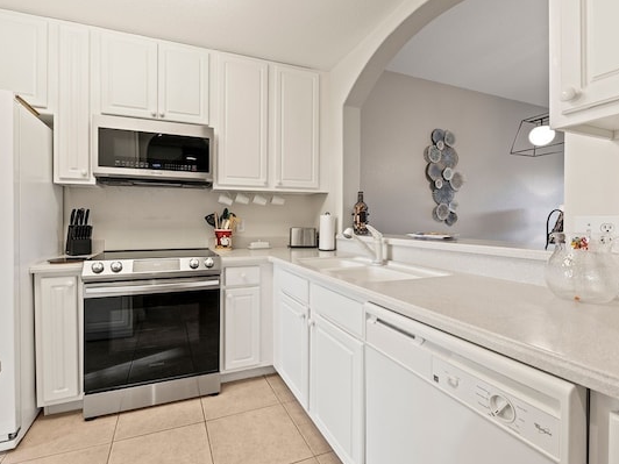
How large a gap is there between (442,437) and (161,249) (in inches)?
89.2

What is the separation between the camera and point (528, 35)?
266 cm

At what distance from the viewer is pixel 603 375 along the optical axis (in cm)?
57

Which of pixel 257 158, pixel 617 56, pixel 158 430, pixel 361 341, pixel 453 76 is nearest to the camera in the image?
pixel 617 56

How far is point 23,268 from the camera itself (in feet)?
5.22

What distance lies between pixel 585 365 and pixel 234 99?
2472 millimetres

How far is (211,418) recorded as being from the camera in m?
1.84

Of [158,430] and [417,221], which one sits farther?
[417,221]

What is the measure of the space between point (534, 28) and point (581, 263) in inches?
97.3

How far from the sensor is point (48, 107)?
191 centimetres

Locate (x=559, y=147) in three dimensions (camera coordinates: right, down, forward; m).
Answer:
(3.25, -1.12, 4.32)

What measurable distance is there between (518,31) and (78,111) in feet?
11.0

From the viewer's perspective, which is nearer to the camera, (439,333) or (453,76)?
(439,333)

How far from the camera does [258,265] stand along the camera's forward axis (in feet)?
7.24

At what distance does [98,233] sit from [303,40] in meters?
2.10

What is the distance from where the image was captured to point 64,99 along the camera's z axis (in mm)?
1949

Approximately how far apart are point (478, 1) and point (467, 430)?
2.62 m

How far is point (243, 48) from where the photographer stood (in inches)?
92.6

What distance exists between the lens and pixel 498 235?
4.07 metres

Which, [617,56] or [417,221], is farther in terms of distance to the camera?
[417,221]

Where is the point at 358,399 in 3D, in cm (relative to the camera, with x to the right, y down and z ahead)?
(19, 66, 127)

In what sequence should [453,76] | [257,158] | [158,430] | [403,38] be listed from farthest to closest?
1. [453,76]
2. [257,158]
3. [403,38]
4. [158,430]

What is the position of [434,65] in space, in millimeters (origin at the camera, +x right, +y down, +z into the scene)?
(1207, -1623, 3126)
